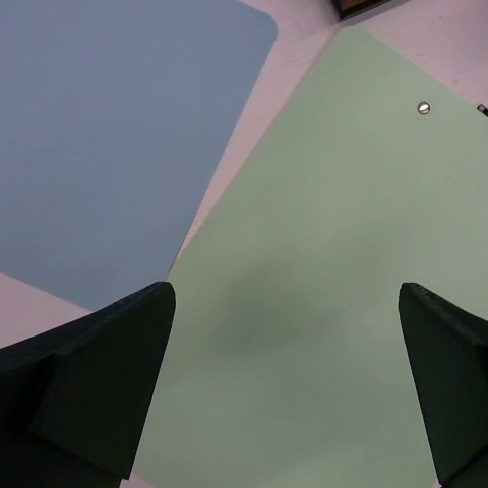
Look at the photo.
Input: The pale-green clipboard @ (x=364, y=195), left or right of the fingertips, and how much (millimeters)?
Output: right by 47 mm
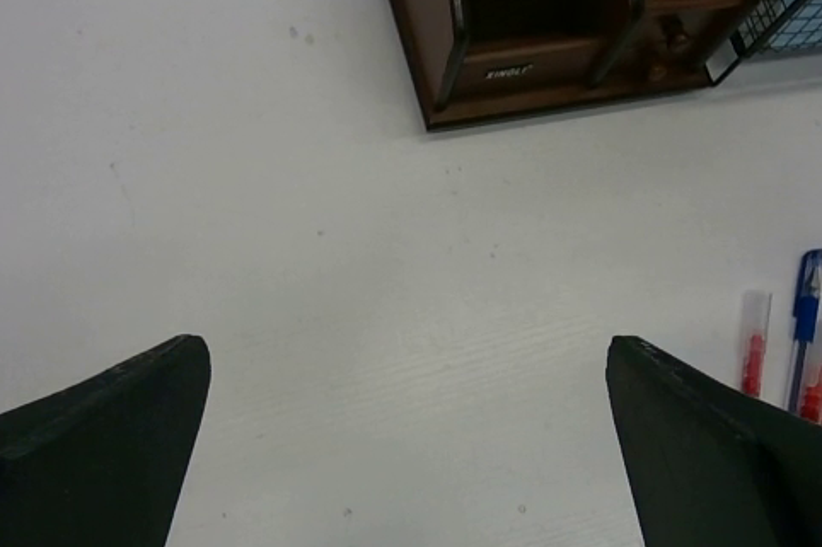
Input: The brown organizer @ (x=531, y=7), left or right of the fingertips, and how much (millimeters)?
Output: right by 66 mm
